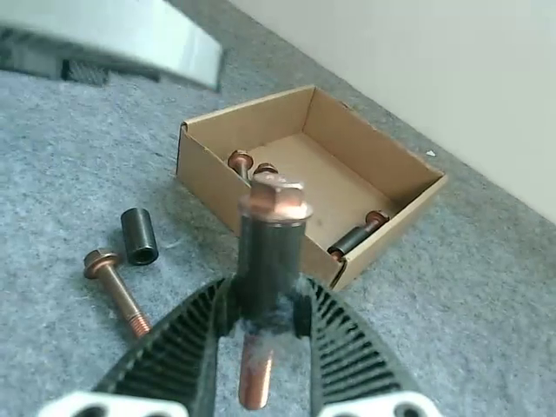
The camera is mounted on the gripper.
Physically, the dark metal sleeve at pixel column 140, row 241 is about 3.6 cm in length.
